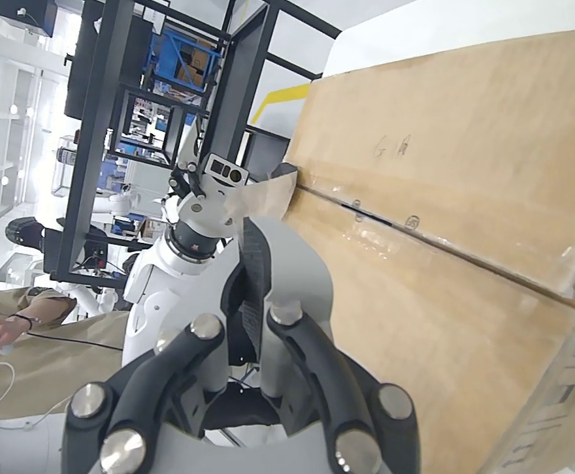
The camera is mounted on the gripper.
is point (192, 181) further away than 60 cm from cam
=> Nope
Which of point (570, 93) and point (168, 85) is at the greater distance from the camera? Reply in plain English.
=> Point (168, 85) is farther.
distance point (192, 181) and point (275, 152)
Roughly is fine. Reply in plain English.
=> Estimated: 125 cm.
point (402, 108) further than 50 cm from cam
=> Nope
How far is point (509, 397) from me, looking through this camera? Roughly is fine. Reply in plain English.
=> I'd estimate 15 cm.
